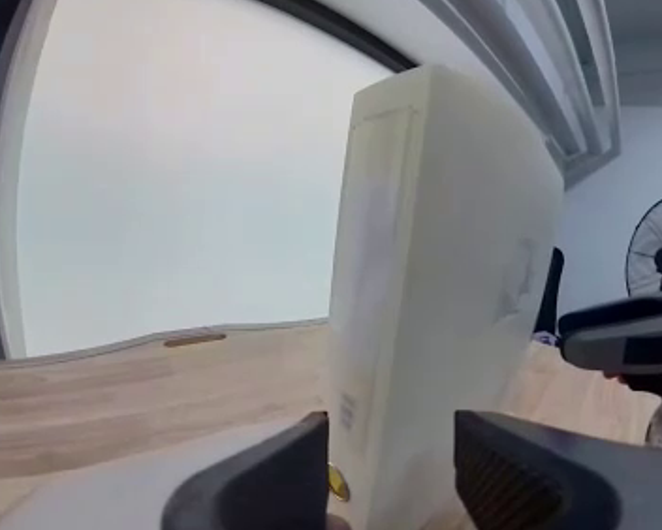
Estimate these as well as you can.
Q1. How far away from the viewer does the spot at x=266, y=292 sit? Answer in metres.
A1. 1.048 metres.

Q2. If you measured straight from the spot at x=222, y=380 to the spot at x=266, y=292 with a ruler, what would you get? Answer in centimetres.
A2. ~63.5 centimetres

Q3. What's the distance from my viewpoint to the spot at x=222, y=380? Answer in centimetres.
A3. It's 42.1 centimetres away.

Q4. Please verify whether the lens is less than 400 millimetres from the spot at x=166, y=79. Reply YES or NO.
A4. NO

